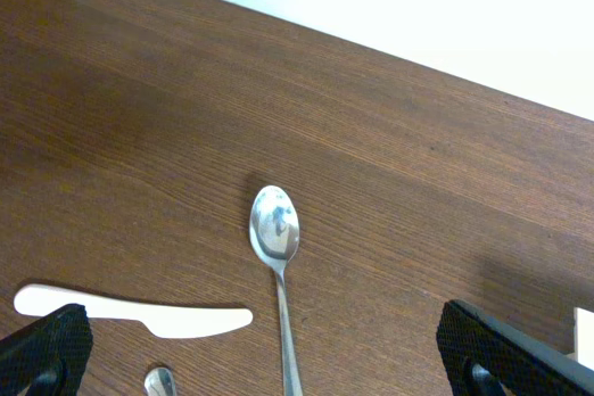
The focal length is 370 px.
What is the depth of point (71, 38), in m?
0.39
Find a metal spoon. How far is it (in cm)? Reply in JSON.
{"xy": [274, 223], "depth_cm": 29.4}
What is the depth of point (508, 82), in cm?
39.1
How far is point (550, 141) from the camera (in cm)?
37.5
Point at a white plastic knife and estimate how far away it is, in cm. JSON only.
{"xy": [173, 322], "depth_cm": 27.4}
